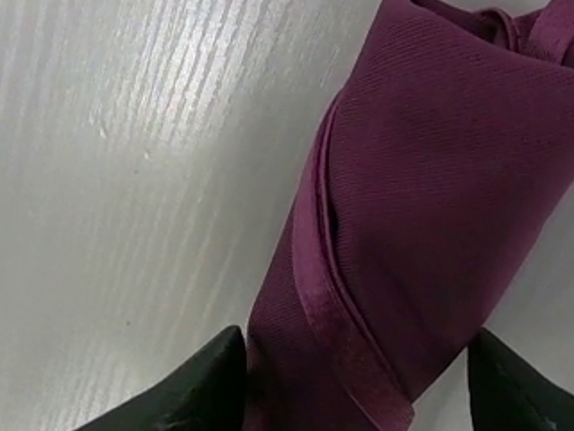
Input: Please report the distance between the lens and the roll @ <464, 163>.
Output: 11 cm
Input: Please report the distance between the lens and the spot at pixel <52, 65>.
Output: 16 cm
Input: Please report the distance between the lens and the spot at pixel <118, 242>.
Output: 17 cm
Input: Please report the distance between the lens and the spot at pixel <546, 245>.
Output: 14 cm
